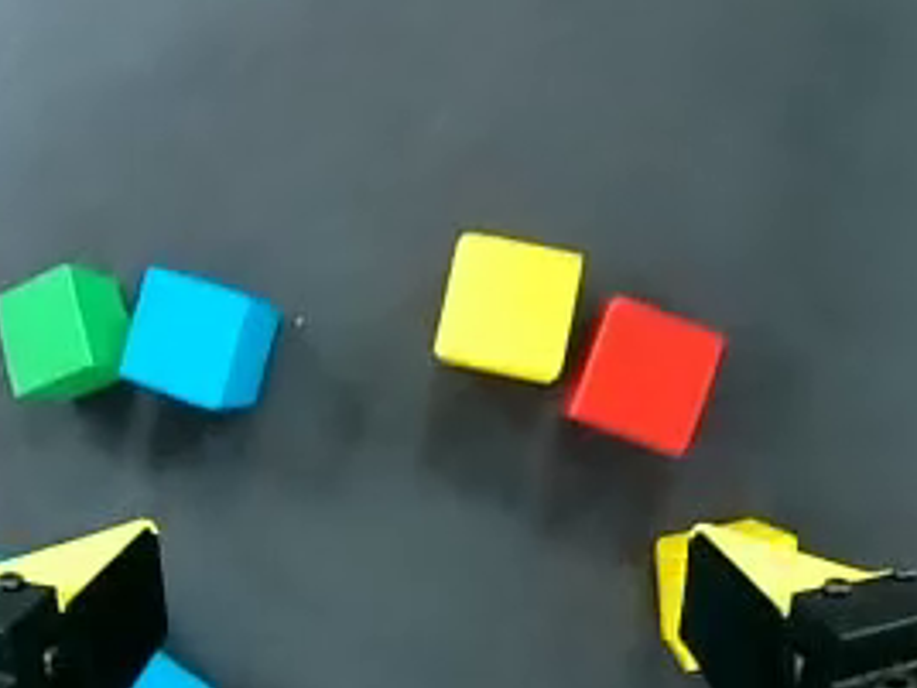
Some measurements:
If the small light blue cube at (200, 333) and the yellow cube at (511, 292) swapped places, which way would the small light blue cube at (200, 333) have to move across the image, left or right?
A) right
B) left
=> A
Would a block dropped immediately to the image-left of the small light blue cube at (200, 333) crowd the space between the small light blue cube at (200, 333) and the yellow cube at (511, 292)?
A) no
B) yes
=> A
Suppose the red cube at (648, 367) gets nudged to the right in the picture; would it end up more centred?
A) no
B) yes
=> A
